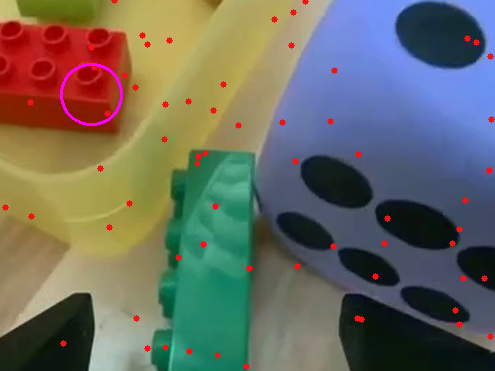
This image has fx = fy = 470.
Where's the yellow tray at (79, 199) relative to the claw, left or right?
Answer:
left
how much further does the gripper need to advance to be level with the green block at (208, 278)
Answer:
around 1.2 cm
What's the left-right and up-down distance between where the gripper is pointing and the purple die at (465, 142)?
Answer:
3.9 cm right / 4.3 cm up
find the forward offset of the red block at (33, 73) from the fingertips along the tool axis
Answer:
around 7.2 cm
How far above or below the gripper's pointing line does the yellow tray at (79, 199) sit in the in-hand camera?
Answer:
2.7 cm up
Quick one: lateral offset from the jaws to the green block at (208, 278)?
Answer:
0.3 cm left
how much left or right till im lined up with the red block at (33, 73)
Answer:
6.2 cm left
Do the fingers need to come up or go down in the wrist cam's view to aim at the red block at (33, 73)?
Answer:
up
